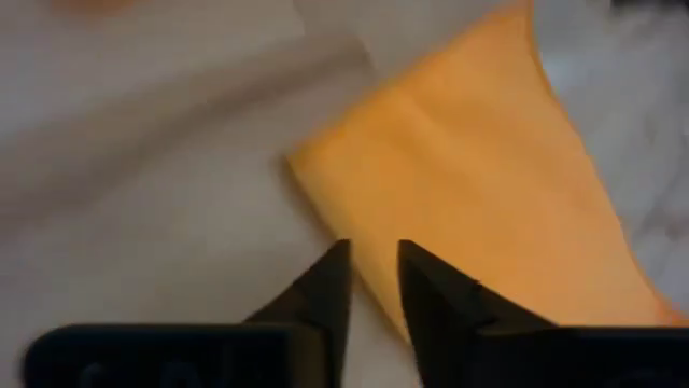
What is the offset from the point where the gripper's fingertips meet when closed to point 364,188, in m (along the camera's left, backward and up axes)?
(0.003, -0.040, 0.023)

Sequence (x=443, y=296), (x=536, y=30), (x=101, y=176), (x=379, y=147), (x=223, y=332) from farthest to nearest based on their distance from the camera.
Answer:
(x=536, y=30)
(x=379, y=147)
(x=101, y=176)
(x=443, y=296)
(x=223, y=332)

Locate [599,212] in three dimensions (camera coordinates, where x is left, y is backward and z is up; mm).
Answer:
(-183, -250, -11)

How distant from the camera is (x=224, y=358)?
3.5 cm

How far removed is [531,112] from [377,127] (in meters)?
0.12

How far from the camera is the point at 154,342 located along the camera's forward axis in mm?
34

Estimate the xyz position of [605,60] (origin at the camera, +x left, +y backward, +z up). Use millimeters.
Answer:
(-199, -266, 106)

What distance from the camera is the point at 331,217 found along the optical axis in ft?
0.46

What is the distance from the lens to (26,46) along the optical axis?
91 mm

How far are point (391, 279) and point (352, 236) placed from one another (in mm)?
27

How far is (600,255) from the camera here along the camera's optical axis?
249mm

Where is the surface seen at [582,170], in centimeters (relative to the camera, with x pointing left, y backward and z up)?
(-16.7, -24.6, 1.9)

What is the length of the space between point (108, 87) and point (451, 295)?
0.346ft

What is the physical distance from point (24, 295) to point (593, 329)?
0.12m

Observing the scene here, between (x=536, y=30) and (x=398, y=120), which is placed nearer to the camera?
(x=398, y=120)

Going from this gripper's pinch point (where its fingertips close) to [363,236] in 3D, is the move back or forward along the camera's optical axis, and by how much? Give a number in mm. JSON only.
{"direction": "forward", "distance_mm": 38}

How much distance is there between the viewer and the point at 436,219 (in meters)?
0.17

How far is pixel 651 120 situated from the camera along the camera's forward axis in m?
0.30

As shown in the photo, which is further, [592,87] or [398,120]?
[592,87]

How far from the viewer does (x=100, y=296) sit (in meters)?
0.09

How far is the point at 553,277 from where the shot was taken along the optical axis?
0.710 ft

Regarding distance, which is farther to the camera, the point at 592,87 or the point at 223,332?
the point at 592,87

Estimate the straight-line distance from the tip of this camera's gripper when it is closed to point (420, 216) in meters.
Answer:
0.06

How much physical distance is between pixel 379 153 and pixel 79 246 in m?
0.11

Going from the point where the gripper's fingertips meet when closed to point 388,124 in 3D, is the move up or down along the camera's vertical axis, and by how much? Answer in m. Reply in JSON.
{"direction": "up", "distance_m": 0.053}

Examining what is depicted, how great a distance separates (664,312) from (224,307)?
0.34 m

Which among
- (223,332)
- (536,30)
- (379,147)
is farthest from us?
(536,30)
